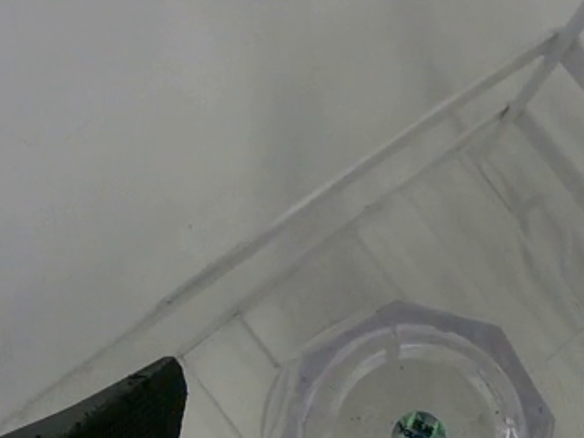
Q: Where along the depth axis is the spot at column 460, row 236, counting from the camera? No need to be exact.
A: 30 cm
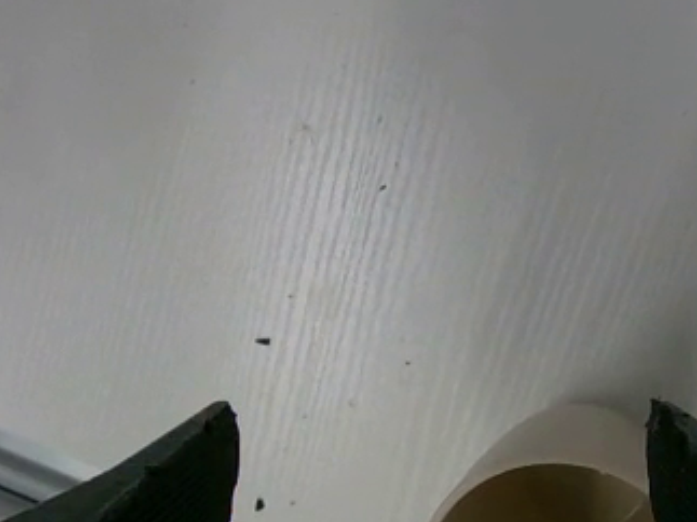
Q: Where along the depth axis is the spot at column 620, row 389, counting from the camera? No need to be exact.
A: 30 cm
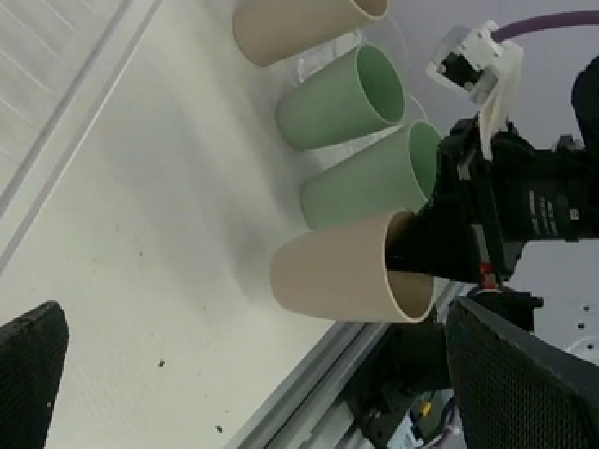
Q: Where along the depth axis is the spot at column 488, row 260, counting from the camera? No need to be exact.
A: 41 cm
